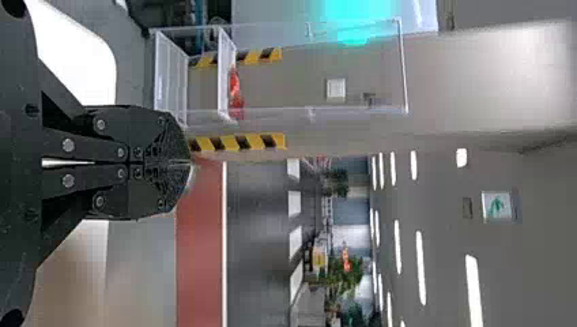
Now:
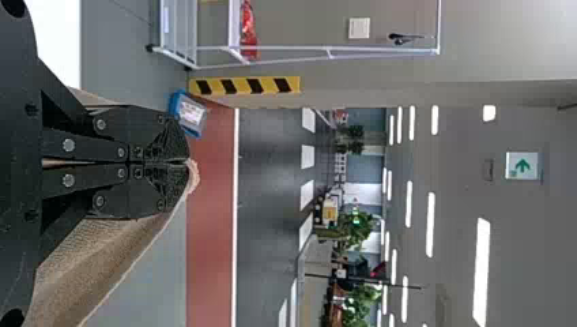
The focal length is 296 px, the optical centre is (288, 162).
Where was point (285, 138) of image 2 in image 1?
[271, 186]
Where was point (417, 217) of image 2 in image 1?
[406, 260]
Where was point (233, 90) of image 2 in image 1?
[222, 147]
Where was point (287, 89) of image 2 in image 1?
[273, 144]
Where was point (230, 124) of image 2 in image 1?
[219, 178]
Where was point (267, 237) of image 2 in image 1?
[257, 289]
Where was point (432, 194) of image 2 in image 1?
[419, 233]
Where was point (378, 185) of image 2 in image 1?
[366, 227]
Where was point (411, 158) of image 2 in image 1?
[395, 200]
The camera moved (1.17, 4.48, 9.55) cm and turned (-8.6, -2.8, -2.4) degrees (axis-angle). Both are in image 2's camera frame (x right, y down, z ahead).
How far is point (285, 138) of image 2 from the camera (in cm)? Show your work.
Same point in image 1: (271, 186)
Lens distortion: small
Without the rotation = (271, 186) rotated by (8.6, 2.8, 2.4) degrees = (285, 141)
Shift in y = 141 - 138 = 3 px, too small to triangulate
Estimated depth ≈ 504.0 cm
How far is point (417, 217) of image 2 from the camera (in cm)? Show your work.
Same point in image 1: (406, 260)
Lens distortion: small
Without the rotation = (406, 260) rotated by (8.6, 2.8, 2.4) degrees = (415, 219)
Shift in x = 415 - 417 = -2 px, too small to triangulate
Estimated depth ≈ 700.5 cm
